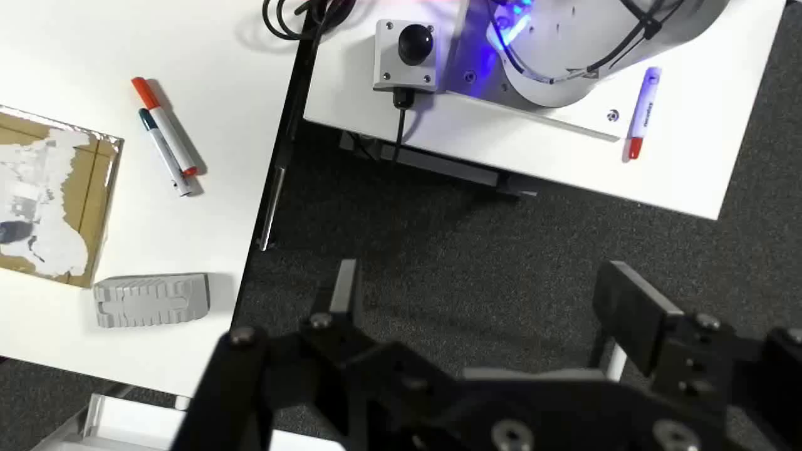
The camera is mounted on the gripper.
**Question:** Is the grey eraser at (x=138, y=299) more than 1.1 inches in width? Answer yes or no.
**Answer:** Yes.

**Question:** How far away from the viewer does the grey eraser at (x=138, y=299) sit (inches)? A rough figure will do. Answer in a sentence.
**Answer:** I'd estimate 21 inches.

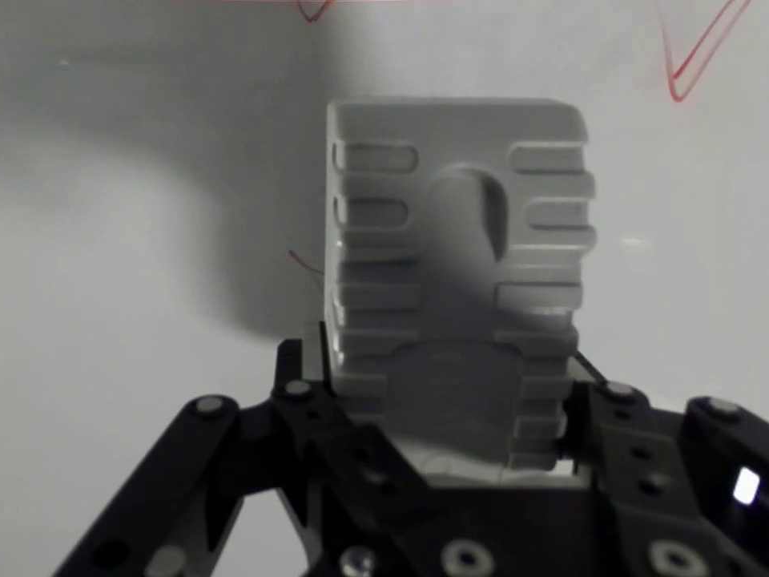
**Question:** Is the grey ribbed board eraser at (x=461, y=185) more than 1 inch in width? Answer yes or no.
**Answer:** Yes.

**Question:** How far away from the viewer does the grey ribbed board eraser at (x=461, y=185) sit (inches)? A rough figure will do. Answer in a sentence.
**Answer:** I'd estimate 5 inches.

